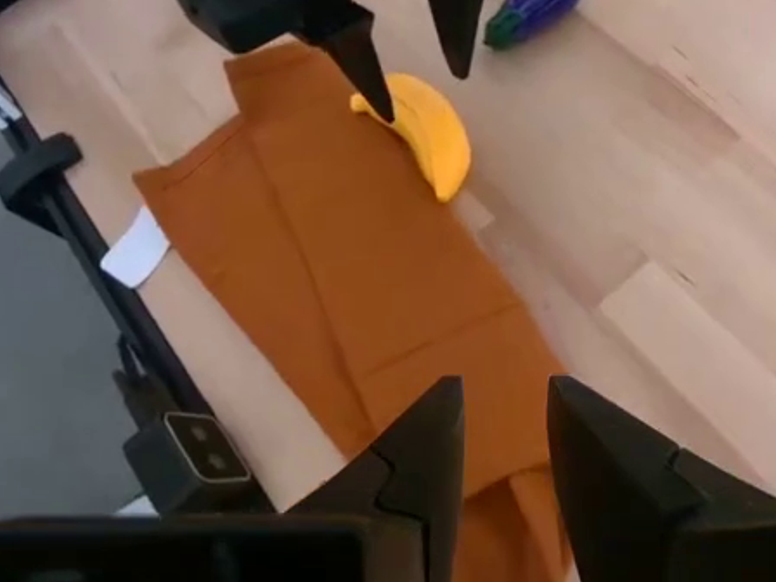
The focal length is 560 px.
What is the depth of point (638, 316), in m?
0.304
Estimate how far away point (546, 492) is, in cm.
25.7
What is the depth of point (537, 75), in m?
0.361
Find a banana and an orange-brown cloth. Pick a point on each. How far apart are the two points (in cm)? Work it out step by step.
Banana: at (426, 123), depth ≈ 32.9 cm
Orange-brown cloth: at (338, 262), depth ≈ 33.2 cm
Difference across the image ≈ 9.7 cm
Depth difference = 33.2 - 32.9 = 0.3 cm
Distance = sqrt(difference across the image^2 + depth difference^2) = sqrt(9.7^2 + 0.3^2) = 9.7 cm
